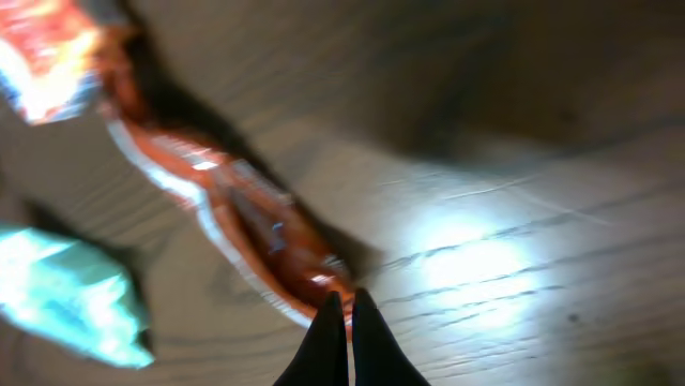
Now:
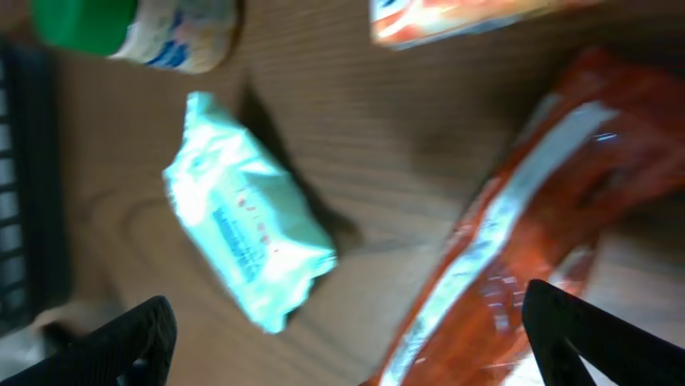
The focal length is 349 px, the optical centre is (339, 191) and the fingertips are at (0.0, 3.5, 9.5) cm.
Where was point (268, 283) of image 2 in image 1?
[100, 326]
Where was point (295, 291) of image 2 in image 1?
[122, 318]
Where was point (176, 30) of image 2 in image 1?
out of view
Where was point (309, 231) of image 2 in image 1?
[104, 269]
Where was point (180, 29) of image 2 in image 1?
out of view
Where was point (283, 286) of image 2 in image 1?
[111, 321]
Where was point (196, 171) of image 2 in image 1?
[12, 281]
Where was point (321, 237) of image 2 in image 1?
[116, 268]
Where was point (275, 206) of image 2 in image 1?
[72, 268]
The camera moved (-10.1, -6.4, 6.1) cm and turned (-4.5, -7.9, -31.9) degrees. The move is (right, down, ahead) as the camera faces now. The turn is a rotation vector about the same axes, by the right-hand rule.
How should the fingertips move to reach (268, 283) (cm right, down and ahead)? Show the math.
In image 1: (100, 326)
Lens distortion: small
Corrected for the turn = (100, 326) rotated by (4.5, 7.9, 31.9) degrees = (142, 168)
Shift in x = 142 - 268 = -126 px
Pixels from centre = 142 - 339 = -197 px
Depth = (focal length * move right - pixels from centre * move ahead) / shift = (349 * (-10.1) - (-197) * 6.1) / (-126) = (-3524.9 - (-1201.7)) / (-126) = -2323.2 / (-126) = 18.4 cm
Right of the camera = (x - centre x) * depth / focal length = (268 - 339) * 18.4 / 349 = -3.7 cm
Down from the camera = (y - centre y) * depth / focal length = (283 - 191) * 18.4 / 349 = 4.9 cm
Offset = (right, down, depth) - fingertips = (-3.7, 4.9, 18.4) - (0.0, 3.5, 9.5) = (-3.7, 1.4, 8.9) cm
If I closed now, would that point be between the fingertips? no
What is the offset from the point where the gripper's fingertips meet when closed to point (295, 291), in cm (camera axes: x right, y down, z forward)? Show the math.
In image 1: (122, 318)
Lens distortion: small
Corrected for the turn = (122, 318) rotated by (4.5, 7.9, 31.9) degrees = (161, 172)
Shift in x = 161 - 295 = -134 px
Pixels from centre = 161 - 339 = -178 px
Depth = (focal length * move right - pixels from centre * move ahead) / shift = (349 * (-10.1) - (-178) * 6.1) / (-134) = (-3524.9 - (-1085.8)) / (-134) = -2439.1 / (-134) = 18.2 cm
Right of the camera = (x - centre x) * depth / focal length = (295 - 339) * 18.2 / 349 = -2.3 cm
Down from the camera = (y - centre y) * depth / focal length = (291 - 191) * 18.2 / 349 = 5.2 cm
Offset = (right, down, depth) - fingertips = (-2.3, 5.2, 18.2) - (0.0, 3.5, 9.5) = (-2.3, 1.7, 8.7) cm
If I closed now, would that point be between the fingertips? no
